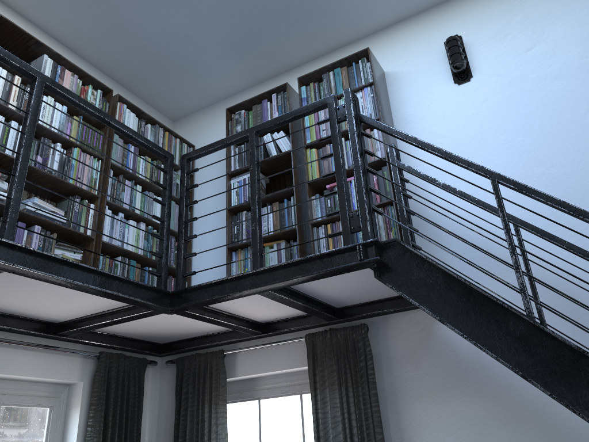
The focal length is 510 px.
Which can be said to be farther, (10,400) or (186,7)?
(186,7)

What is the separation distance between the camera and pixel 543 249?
95.5 inches

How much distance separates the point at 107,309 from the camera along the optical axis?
280cm

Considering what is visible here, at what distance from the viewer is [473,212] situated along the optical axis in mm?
2959

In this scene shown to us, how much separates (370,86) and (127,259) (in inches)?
77.3

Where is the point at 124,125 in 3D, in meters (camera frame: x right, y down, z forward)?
(-0.90, -0.40, 2.71)

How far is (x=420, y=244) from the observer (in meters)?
3.05

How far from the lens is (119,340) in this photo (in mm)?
3393

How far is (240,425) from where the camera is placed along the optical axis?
3.38 metres

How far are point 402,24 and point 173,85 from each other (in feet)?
6.21

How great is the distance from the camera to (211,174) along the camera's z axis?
4174 mm

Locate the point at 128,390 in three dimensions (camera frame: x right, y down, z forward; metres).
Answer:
(-1.07, 1.22, 3.28)

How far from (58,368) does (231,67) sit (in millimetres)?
2480

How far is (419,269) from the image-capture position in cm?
211

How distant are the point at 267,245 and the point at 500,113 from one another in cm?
166

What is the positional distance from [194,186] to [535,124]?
2000 mm

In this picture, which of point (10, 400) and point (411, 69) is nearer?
point (10, 400)

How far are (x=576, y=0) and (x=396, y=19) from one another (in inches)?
45.7

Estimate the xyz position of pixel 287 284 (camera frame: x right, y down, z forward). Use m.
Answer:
(-0.03, 0.39, 2.34)

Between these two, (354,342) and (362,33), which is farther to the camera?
(362,33)

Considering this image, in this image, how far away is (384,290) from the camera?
2.82m

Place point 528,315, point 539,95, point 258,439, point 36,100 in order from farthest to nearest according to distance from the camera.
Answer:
point 258,439, point 539,95, point 36,100, point 528,315

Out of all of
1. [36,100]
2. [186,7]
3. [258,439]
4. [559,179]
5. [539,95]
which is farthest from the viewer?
[186,7]
